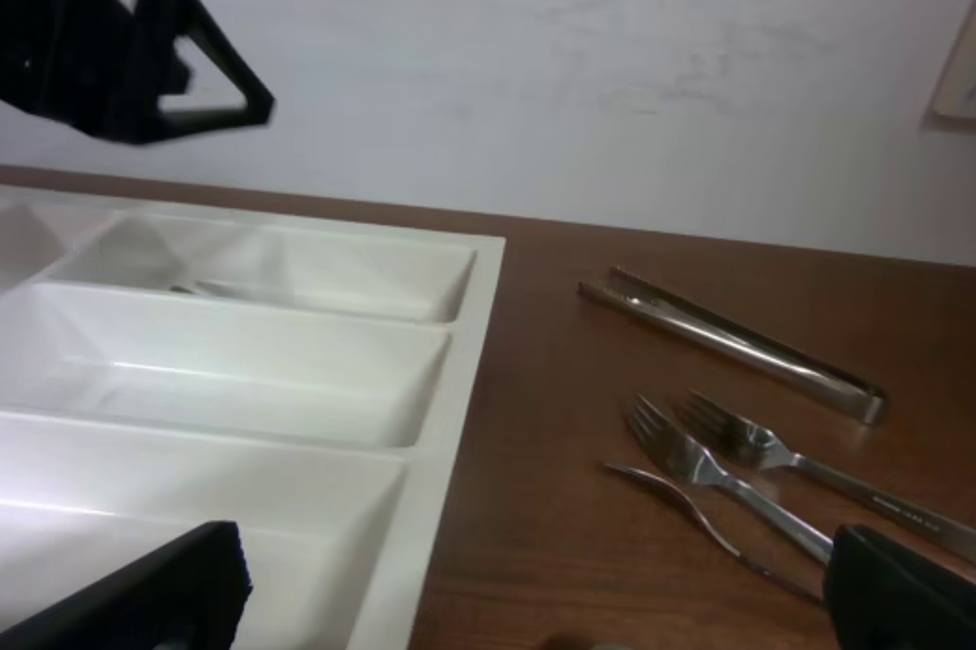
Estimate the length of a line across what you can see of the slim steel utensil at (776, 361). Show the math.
Actual size ≈ 21.7 cm
Edges: (604, 284), (883, 409)
Size in the image = √((883 - 604)² + (409 - 284)²) = 306 px
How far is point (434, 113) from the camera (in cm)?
56.6
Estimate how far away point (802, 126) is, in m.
0.555
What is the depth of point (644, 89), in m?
0.545
